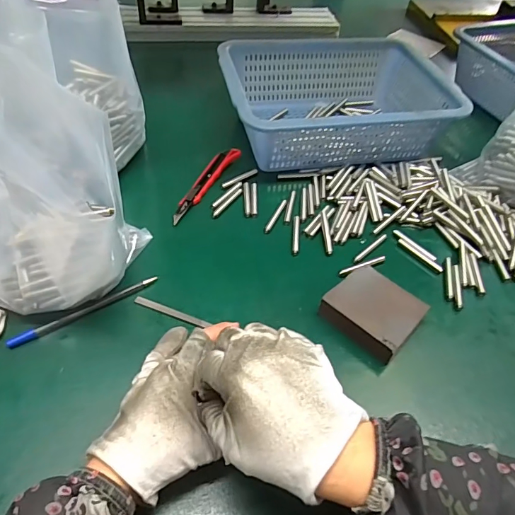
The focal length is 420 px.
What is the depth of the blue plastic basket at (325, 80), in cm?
61.3
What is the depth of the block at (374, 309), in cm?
40.6
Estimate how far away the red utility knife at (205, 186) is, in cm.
53.0
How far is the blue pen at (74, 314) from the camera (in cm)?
39.8
